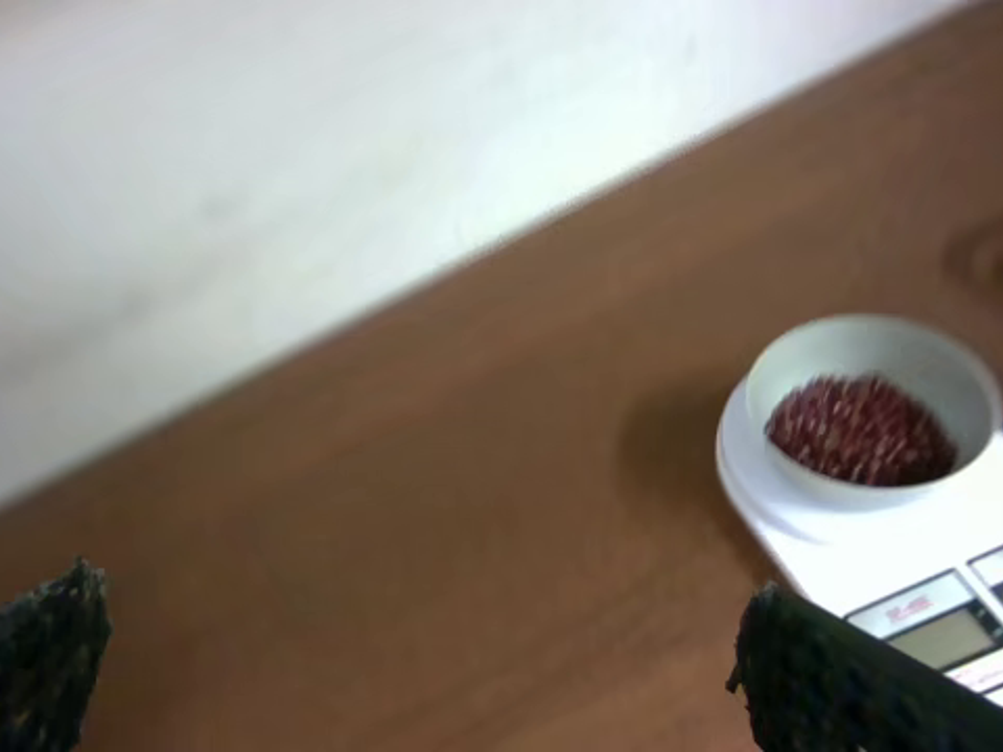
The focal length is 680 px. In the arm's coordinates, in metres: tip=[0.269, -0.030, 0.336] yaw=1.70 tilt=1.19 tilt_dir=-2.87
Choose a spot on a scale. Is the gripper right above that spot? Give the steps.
Scale: pixel (955, 571)
Going straight down, the gripper lands: below the image
Gap right in the image ≈ 0.183 m
Gap up in the image ≈ 0.121 m
Image right, in the arm's axes = (cos(yaw), sin(yaw)) = (cos(1.70), sin(1.70)) = (-0.129, 0.992)
Image up, in the arm's axes = (-sin(yaw), cos(yaw)) = (-0.992, -0.129)
Move = gap right · image right + gap up · image up = 0.183 · (-0.129, 0.992) + 0.121 · (-0.992, -0.129) = (-0.144, 0.166) m
Target = tip + move = (0.269, -0.030) + (-0.144, 0.166) = (0.125, 0.136) m
Length of the move = √((-0.144)² + 0.166²) = 0.220 m
Lined up (within 0.02 m)? 0.220 ≥ 0.02, so no
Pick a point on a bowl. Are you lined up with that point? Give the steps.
Bowl: pixel (843, 345)
Going straight down, the gripper lands: below the image
Gap right in the image ≈ 0.169 m
Gap up in the image ≈ 0.249 m
Image right, in the arm's axes = (cos(yaw), sin(yaw)) = (cos(1.70), sin(1.70)) = (-0.129, 0.992)
Image up, in the arm's axes = (-sin(yaw), cos(yaw)) = (-0.992, -0.129)
Move = gap right · image right + gap up · image up = 0.169 · (-0.129, 0.992) + 0.249 · (-0.992, -0.129) = (-0.269, 0.136) m
Target = tip + move = (0.269, -0.030) + (-0.269, 0.136) = (0.000, 0.106) m
Length of the move = √((-0.269)² + 0.136²) = 0.301 m
Lined up (within 0.02 m)? 0.301 ≥ 0.02, so no
